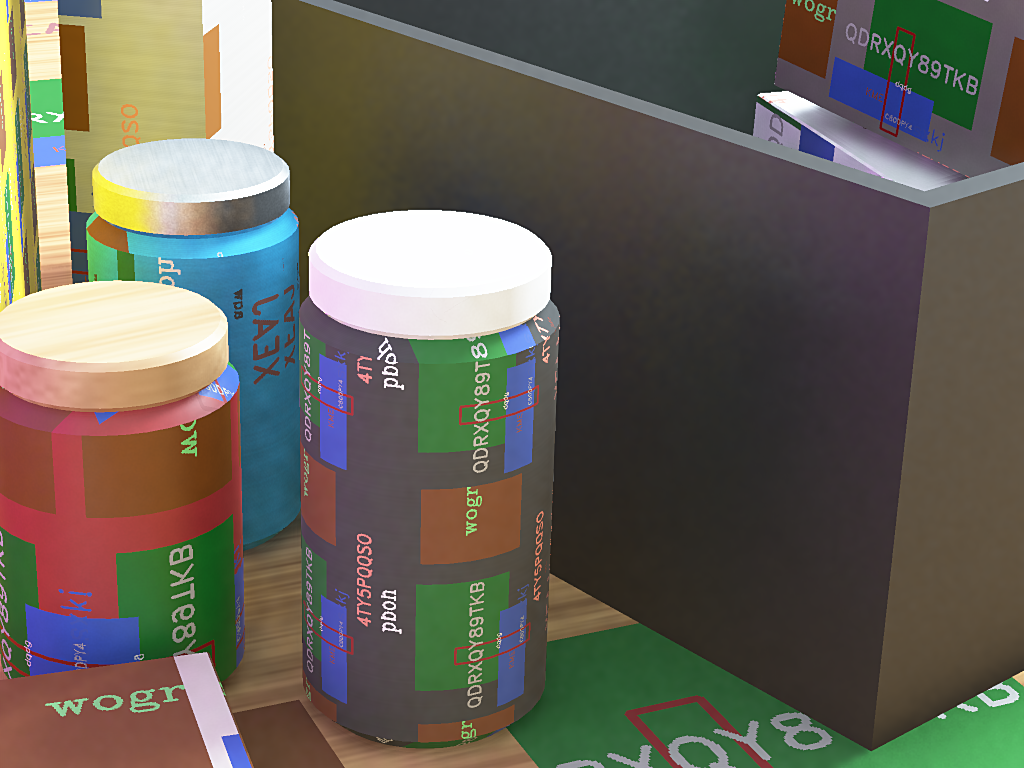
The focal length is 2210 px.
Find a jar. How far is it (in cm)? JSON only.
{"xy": [426, 475], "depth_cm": 60.9}
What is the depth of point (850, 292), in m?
0.62
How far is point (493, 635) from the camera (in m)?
0.64
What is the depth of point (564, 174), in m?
0.70
